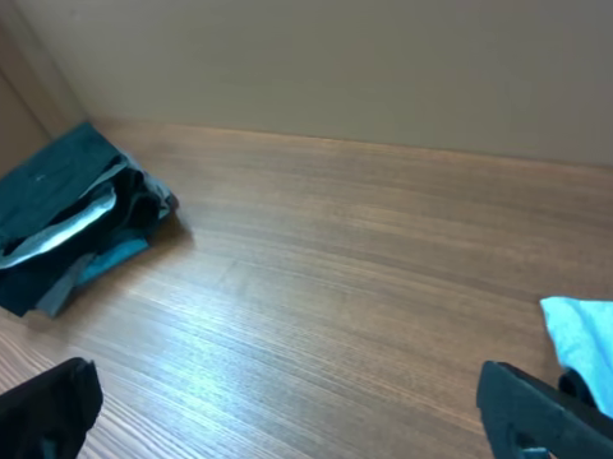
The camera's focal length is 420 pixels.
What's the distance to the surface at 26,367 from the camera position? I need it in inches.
20.8 in
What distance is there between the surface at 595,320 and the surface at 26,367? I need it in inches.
26.4 in
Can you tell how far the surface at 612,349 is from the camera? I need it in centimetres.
39.2 cm
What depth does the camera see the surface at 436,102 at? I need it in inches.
22.9 in
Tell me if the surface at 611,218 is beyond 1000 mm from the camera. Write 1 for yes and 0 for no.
0
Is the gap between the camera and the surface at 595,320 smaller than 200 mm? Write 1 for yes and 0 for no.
0
